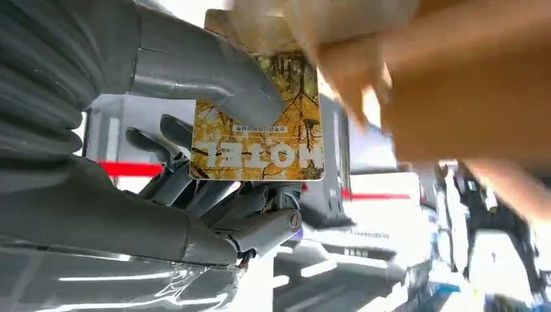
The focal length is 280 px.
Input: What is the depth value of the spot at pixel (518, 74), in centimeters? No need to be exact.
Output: 14 cm
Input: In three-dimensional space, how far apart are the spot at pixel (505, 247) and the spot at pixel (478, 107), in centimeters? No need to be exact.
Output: 195 cm
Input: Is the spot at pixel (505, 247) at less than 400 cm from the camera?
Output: yes
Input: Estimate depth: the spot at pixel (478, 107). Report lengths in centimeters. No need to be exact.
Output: 15 cm
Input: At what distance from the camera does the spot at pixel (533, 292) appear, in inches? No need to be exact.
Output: 60 in
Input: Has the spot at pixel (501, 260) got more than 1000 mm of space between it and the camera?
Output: yes
